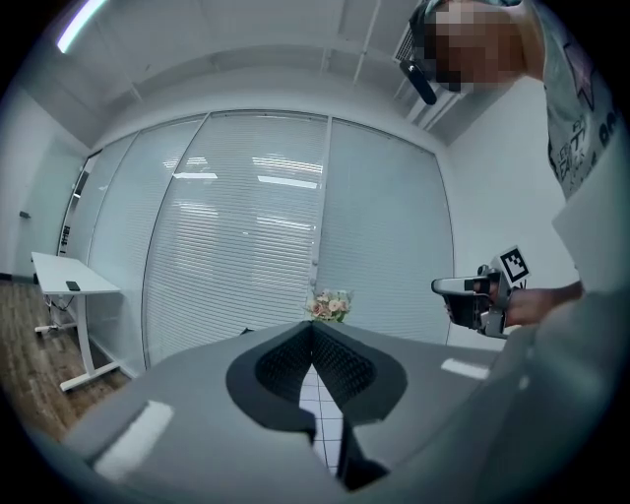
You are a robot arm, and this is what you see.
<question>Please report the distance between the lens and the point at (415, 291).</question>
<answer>About 84.8 cm from the camera.</answer>
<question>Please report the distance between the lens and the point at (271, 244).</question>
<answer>About 79.4 cm from the camera.</answer>
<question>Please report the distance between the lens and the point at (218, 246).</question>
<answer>About 75.2 cm from the camera.</answer>
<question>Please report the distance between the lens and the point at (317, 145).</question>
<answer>About 94.7 cm from the camera.</answer>
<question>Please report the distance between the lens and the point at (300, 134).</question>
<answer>About 95.0 cm from the camera.</answer>
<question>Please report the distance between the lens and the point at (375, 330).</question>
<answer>About 77.8 cm from the camera.</answer>
